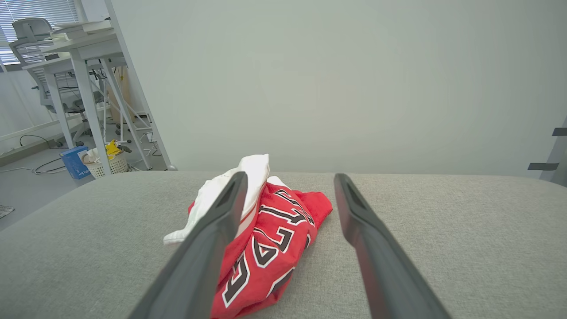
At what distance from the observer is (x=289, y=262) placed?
0.202 m

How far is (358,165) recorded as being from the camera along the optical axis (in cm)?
63.5

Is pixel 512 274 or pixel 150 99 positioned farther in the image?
pixel 150 99

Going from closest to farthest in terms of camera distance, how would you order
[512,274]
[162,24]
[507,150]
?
1. [512,274]
2. [507,150]
3. [162,24]

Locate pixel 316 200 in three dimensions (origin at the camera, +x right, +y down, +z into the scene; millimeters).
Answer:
(47, 59, 307)

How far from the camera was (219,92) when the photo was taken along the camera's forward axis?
0.663 metres

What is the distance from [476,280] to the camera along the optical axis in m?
0.208

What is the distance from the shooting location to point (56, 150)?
7.381 feet

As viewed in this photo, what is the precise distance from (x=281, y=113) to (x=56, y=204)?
22.75 inches

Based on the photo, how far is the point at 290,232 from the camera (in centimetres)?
22.9

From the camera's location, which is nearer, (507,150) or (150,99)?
(507,150)

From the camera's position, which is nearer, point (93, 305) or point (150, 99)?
point (93, 305)

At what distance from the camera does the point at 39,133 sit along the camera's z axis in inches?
92.03

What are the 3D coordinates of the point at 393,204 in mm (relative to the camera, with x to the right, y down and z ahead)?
(167, 70, 329)

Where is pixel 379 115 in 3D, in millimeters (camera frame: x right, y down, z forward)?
(247, -111, 558)

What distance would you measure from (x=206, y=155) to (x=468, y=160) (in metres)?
0.791

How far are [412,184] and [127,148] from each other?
175.7 cm

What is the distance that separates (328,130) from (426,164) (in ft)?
0.899

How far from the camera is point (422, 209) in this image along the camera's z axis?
1.021 feet

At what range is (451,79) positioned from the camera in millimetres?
478

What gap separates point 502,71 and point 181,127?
0.893 metres

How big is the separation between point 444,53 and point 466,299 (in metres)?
0.480

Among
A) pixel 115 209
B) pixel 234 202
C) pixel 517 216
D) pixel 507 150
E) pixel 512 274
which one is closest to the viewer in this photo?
pixel 234 202
